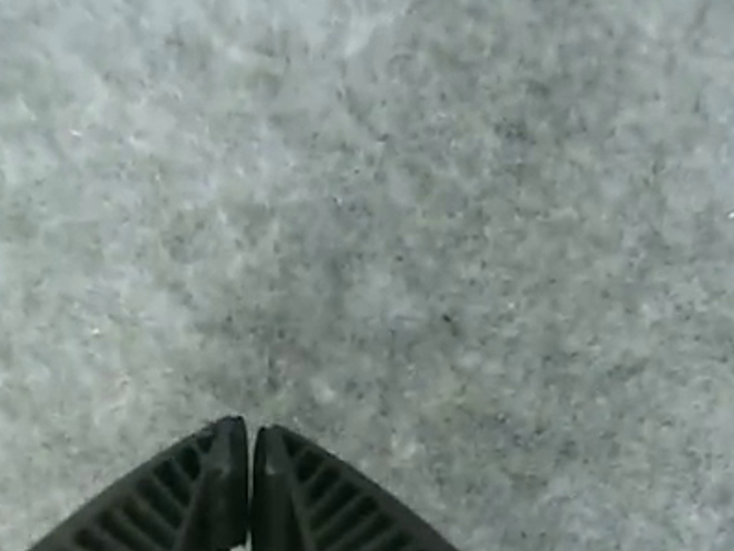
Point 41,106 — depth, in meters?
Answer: 0.135 m.
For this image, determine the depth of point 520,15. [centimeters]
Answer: 14.6 cm.
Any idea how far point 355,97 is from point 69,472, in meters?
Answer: 0.079 m.
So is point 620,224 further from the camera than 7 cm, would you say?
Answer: Yep.
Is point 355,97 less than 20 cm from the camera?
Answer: Yep.
